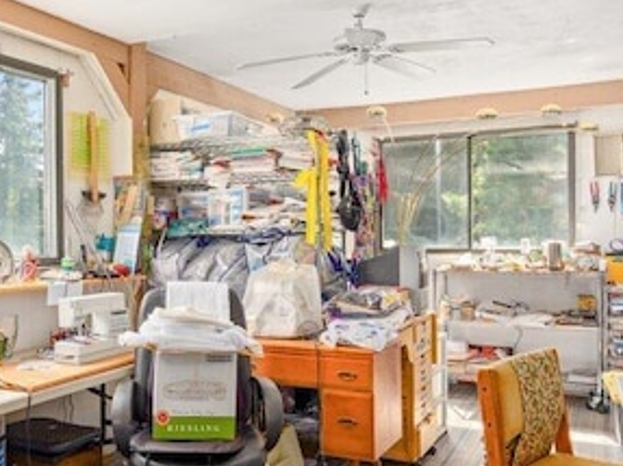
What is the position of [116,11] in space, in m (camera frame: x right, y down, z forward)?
(-1.04, -1.16, 3.47)

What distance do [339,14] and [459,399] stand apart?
10.2 feet

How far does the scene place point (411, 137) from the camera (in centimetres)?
649

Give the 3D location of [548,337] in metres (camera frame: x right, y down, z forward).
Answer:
(1.85, 0.84, 5.61)

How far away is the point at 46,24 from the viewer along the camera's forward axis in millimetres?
3426

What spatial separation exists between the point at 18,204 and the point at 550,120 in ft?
14.6

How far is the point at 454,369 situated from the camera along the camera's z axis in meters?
5.46

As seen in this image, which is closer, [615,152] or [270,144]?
[270,144]

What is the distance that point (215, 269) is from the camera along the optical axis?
376 centimetres

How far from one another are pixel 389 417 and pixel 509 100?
3.69m

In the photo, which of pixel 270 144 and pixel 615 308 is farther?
pixel 615 308

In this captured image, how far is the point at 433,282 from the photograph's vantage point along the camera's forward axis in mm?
5543

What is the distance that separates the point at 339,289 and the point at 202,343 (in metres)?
1.54

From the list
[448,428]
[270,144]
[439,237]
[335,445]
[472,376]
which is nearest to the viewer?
[335,445]

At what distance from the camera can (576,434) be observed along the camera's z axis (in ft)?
14.6

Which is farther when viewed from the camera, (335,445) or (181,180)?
(181,180)

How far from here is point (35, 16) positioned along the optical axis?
3352 mm

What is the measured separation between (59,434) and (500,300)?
4040mm

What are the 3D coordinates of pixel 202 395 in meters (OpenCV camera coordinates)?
(-0.40, 0.59, 2.38)

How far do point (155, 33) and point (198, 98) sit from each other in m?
1.17

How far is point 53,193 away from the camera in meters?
3.62

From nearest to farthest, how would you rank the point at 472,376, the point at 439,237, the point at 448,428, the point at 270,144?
the point at 270,144 < the point at 448,428 < the point at 472,376 < the point at 439,237

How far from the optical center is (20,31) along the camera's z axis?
326 centimetres
